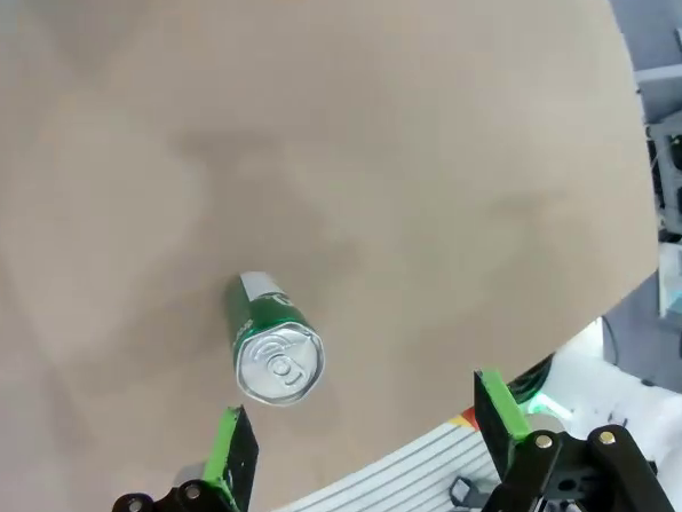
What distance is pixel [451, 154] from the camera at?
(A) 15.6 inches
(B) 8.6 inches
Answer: A
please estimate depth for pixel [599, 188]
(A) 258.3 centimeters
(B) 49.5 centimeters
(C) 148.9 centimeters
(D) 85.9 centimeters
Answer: B
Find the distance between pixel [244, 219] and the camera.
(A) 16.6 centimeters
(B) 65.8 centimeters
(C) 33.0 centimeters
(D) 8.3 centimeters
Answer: C
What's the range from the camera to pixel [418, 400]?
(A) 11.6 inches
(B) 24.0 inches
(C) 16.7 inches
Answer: C
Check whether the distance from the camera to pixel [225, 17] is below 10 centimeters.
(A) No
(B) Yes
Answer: A
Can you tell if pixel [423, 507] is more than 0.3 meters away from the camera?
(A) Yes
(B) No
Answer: A
